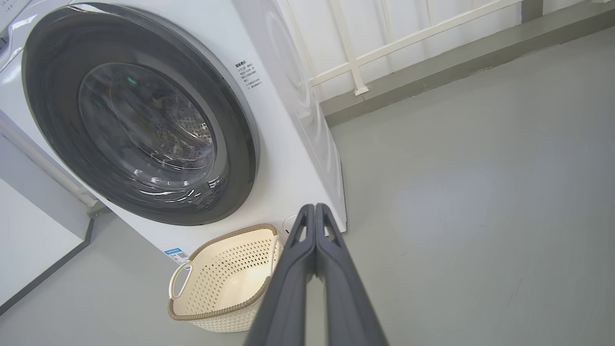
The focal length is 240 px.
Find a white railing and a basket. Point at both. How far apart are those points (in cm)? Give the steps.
White railing: at (355, 61), depth ≈ 104.9 cm
Basket: at (216, 302), depth ≈ 63.0 cm
Gap across the image ≈ 96.5 cm
Depth gap = 104.9 - 63.0 = 41.9 cm
Straight-line distance = √(gap across the image² + depth gap²) = √(96.5² + 41.9²) = 105.2 cm
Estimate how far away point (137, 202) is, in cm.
56.4
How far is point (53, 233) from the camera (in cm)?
119.6
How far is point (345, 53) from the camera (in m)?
1.04
